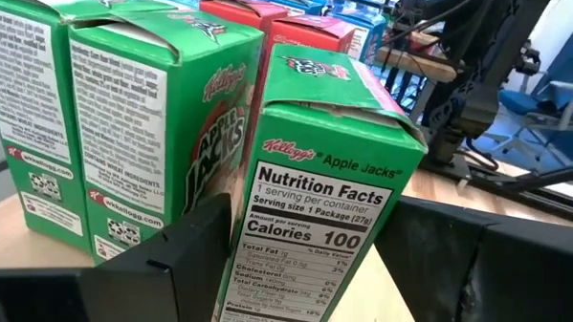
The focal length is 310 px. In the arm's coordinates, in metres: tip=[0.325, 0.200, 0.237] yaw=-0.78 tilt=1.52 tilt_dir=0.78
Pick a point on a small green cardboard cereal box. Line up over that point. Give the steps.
Small green cardboard cereal box: at (319, 198)
Going straight down, the gripper lands at: (298, 206)
Offset right in the picture ≈ -0.001 m
Offset up in the picture ≈ -0.025 m, after correcting for the viewing angle (in raw pixels, the point is above the landing spot)
Picture right, in the arm's axes = (cos(yaw), sin(yaw)) = (cos(-0.78), sin(-0.78)) = (0.711, -0.703)
Picture up, in the arm's axes = (-sin(yaw), cos(yaw)) = (0.703, 0.711)
Move = offset right · picture right + offset up · picture up = -0.001 · (0.711, -0.703) + (-0.025) · (0.703, 0.711) = (-0.018, -0.017) m
Target = tip + move = (0.325, 0.200) + (-0.018, -0.017) = (0.307, 0.183) m
Length of the move = √((-0.018)² + (-0.017)²) = 0.025 m
Lined up already (within 0.02 m)? 0.025 ≥ 0.02, so no
